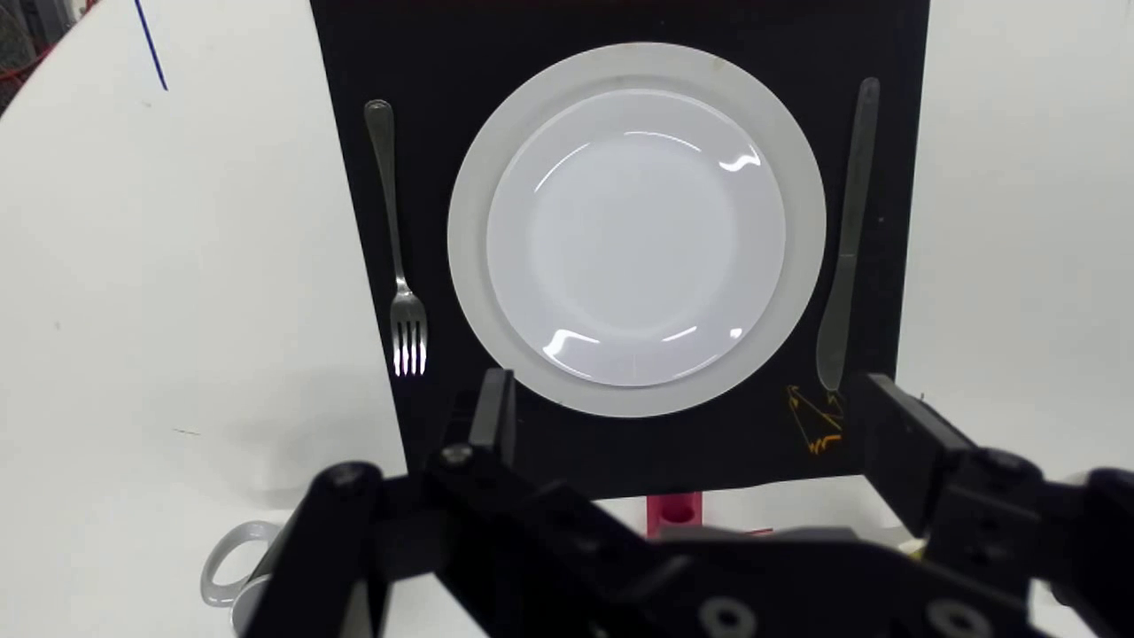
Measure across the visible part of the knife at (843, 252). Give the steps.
Real span ~ 21.1 cm
Endpoints: (825, 387), (868, 78)
Apparent span = sqrt((868 - 825)**2 + (387 - 78)**2) = 312 px
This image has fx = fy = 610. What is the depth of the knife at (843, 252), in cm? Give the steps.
Depth = focal length * real span / apparent span = 610 * 21.1 / 312 = 41.3 cm
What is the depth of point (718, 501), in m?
0.481
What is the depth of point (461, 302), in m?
0.402
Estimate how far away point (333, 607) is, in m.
0.077
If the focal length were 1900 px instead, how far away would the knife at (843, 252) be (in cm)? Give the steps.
Depth = focal length * real span / apparent span = 1900 * 21.1 / 312 = 128.5 cm
